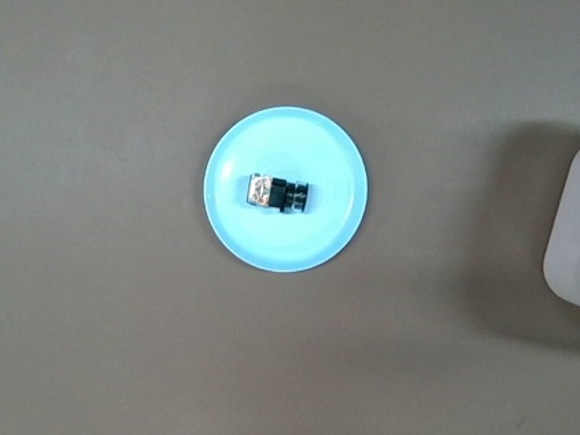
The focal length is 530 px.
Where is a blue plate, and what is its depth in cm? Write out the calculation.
Location: (290, 143)
Endpoints: (227, 247), (343, 131)
Apparent size = sqrt((343 - 227)^2 + (247 - 131)^2) = 164 px
True size ≈ 18.5 cm
Distance from the camera = focal length * true size / apparent size = 530 * 18.5 / 164 = 59.8 cm
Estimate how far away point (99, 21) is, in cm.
59.9
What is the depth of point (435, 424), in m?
0.665
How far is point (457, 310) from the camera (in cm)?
64.2
